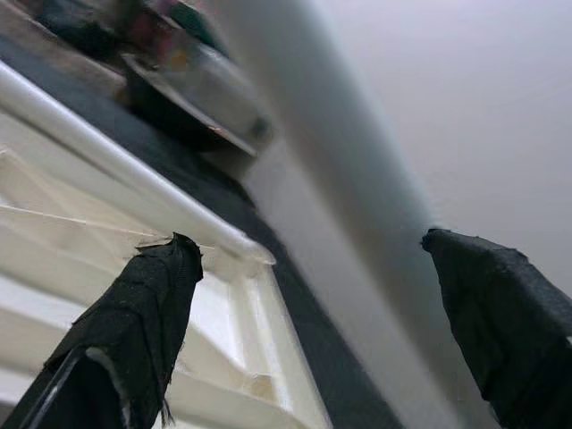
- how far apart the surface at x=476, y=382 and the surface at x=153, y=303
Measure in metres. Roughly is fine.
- 0.07 metres.
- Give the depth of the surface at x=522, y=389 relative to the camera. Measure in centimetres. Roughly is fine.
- 6 centimetres.
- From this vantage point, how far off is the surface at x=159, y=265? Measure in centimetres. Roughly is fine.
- 8 centimetres.
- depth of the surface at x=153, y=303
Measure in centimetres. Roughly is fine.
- 7 centimetres.
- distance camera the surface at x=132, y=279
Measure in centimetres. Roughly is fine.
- 8 centimetres.
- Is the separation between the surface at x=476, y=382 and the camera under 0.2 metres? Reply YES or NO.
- YES.
